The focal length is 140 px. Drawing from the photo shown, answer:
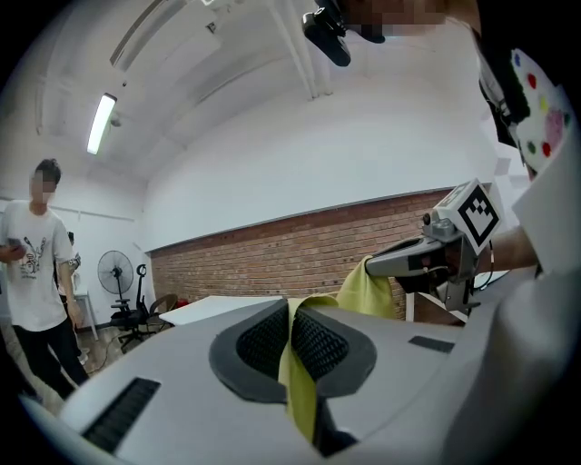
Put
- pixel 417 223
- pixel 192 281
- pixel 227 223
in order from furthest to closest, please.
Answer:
pixel 192 281 → pixel 227 223 → pixel 417 223

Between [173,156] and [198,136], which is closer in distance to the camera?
[198,136]

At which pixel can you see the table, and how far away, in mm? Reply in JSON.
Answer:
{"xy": [212, 307], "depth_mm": 963}

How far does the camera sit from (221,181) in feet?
4.926

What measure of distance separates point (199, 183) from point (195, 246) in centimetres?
88.7

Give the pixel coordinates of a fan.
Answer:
[114,272]

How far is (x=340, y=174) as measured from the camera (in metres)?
1.106

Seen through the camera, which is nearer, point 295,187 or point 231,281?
point 295,187

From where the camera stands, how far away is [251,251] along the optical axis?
1.454m

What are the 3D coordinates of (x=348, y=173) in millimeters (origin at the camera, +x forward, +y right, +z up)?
(1088, 516, 520)

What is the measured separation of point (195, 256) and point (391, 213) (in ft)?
7.914

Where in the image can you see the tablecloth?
(296,380)

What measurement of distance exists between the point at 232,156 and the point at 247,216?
835mm

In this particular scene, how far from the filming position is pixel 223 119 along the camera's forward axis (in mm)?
1644

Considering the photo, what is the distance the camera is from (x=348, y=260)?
1.149 meters

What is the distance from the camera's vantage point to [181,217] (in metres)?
1.716

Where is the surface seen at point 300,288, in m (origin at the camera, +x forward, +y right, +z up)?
(1.255, 0.107, -0.524)

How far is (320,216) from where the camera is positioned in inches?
49.48

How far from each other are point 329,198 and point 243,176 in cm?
94.7

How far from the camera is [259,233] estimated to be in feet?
4.723
